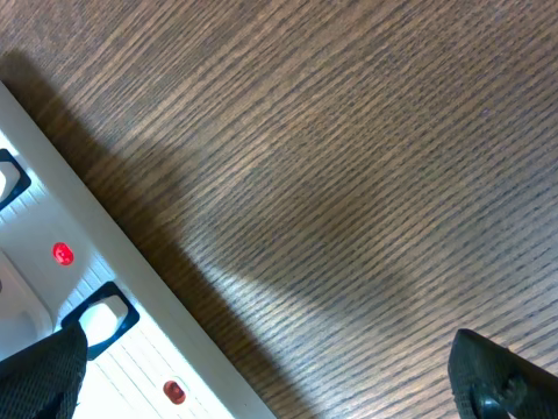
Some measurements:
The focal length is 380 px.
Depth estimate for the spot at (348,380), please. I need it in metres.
0.121 metres
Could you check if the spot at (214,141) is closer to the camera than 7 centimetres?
no
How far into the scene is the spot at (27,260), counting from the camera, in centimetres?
11.3 centimetres
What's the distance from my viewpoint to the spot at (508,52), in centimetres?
10.0 centimetres
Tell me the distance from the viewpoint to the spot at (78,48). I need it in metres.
0.126 metres
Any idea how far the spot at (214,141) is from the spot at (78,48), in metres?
0.059 metres
